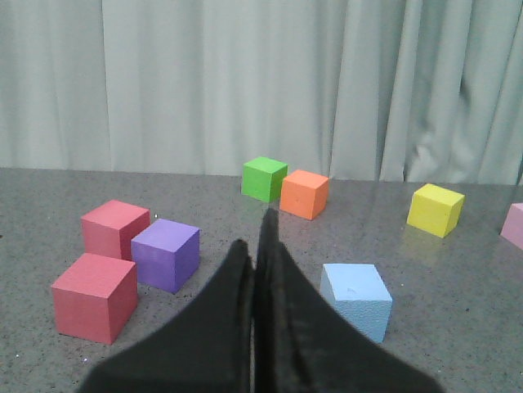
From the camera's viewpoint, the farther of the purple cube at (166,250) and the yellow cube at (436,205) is the yellow cube.
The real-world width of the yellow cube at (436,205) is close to 7.8 cm.
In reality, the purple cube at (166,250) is 9.1 cm wide.
